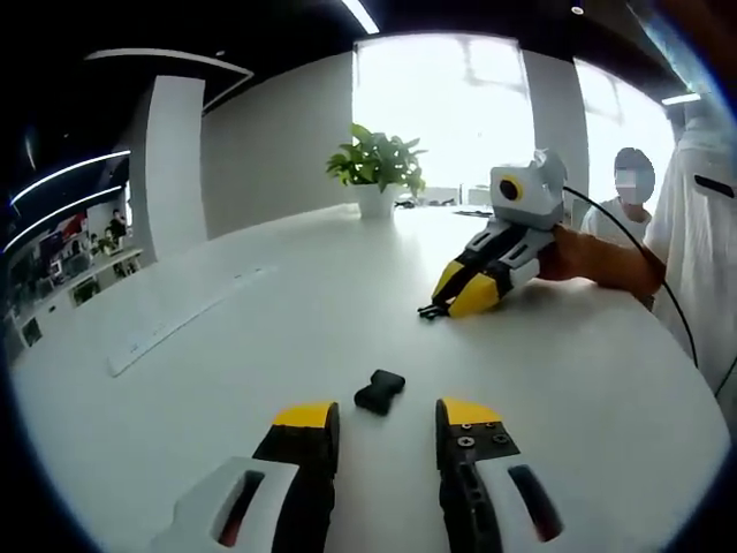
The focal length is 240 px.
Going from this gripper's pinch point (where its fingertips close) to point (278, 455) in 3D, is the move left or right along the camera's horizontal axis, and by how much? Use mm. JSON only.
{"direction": "left", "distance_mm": 31}

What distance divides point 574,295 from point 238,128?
334.3 cm

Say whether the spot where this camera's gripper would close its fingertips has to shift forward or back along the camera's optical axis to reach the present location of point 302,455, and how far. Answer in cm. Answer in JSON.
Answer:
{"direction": "back", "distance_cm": 6.0}

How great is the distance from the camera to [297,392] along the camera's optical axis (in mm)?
143

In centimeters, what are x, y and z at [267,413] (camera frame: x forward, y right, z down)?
(12.5, -6.8, 7.5)

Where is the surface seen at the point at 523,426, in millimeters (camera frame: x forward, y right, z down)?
(106, 82, 78)

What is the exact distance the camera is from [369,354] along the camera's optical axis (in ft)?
0.590

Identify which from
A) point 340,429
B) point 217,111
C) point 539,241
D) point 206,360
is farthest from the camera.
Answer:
point 217,111

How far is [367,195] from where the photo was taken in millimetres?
826

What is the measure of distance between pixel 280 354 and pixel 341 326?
61 mm

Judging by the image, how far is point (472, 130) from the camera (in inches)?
70.46

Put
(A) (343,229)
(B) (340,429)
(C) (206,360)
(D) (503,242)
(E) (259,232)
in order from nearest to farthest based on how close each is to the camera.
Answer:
1. (B) (340,429)
2. (C) (206,360)
3. (D) (503,242)
4. (A) (343,229)
5. (E) (259,232)

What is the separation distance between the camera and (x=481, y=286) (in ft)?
0.679

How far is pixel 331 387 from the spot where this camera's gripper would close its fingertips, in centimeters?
4.0

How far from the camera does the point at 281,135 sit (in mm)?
2087

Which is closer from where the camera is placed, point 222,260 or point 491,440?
point 491,440

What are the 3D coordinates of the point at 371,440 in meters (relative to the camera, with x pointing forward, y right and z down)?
(0.111, -0.004, 0.079)

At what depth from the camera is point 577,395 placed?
4.51 inches

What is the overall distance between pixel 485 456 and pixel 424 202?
5.073ft

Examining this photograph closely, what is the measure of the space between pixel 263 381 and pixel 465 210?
47.14 inches

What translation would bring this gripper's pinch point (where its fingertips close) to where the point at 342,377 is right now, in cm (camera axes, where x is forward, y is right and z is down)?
(3.3, -2.2, 0.8)

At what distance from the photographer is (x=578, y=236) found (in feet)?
0.696

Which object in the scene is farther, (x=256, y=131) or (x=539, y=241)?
(x=256, y=131)

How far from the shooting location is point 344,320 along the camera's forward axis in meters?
0.225

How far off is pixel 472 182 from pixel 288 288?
2.194m

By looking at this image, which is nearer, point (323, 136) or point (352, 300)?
point (352, 300)

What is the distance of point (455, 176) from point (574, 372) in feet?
7.422
